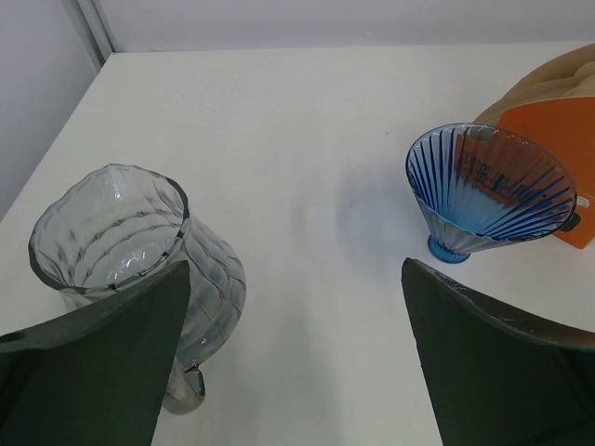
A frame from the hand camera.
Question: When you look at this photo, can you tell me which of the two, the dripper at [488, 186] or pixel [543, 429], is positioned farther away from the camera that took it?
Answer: dripper at [488, 186]

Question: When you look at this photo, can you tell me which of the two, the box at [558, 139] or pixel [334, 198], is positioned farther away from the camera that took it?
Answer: pixel [334, 198]

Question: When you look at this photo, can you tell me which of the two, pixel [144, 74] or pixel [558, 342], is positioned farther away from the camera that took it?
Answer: pixel [144, 74]

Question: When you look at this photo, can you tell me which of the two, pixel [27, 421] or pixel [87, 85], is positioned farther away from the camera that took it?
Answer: pixel [87, 85]

